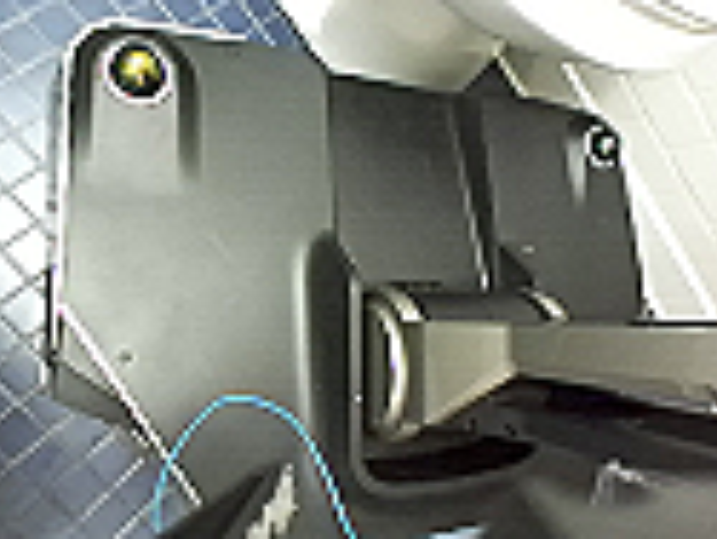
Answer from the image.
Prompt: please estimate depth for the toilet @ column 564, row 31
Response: 483 millimeters

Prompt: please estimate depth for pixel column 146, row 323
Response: 391 millimeters

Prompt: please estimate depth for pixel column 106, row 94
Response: 411 millimeters

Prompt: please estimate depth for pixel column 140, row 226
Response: 405 millimeters

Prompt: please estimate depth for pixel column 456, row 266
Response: 565 millimeters

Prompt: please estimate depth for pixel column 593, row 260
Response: 620 millimeters

